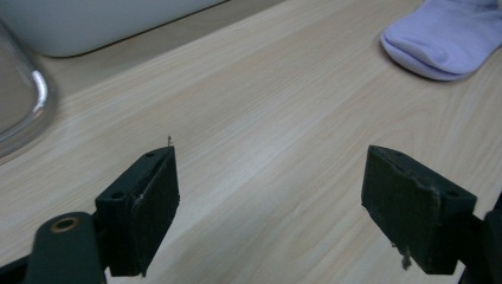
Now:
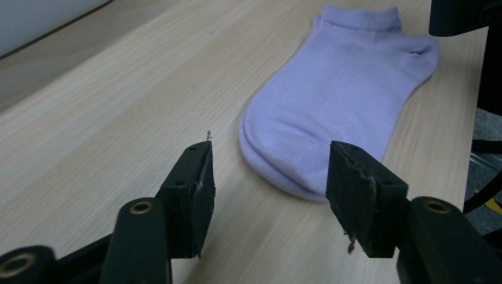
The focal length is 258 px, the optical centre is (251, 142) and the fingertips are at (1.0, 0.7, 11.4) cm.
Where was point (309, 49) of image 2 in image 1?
[423, 10]
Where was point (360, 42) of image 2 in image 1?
[463, 9]
